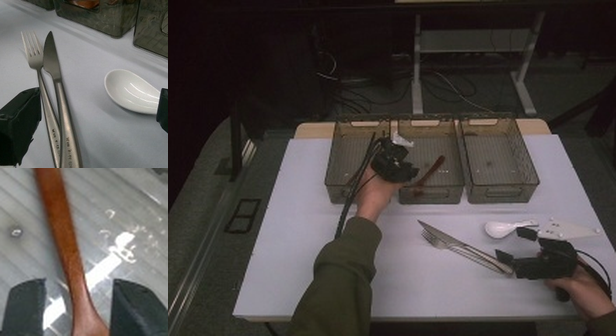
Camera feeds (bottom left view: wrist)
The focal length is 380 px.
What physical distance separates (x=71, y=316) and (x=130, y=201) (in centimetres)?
8.4

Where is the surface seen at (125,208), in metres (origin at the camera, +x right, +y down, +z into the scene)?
(0.023, -0.024, 0.222)

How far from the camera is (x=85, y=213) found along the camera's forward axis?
0.712 ft

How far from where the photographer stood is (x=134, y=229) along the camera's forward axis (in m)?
0.215

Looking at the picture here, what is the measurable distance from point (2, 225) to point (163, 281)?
9.1cm

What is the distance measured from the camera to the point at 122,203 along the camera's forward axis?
0.734 ft

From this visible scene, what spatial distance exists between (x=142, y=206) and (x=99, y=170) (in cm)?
3.6

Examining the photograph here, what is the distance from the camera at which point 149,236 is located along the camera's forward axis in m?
0.213

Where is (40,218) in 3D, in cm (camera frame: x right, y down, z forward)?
(-2.5, -1.8, 21.2)

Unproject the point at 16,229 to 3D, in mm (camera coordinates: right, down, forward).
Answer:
(-37, -12, 207)

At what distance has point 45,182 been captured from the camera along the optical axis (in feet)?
0.718

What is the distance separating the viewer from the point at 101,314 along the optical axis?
0.184m

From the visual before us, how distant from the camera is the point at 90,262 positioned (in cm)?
20.0

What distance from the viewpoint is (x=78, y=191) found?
22.6cm

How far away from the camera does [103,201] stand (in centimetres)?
22.3

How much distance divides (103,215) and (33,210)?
0.129 feet
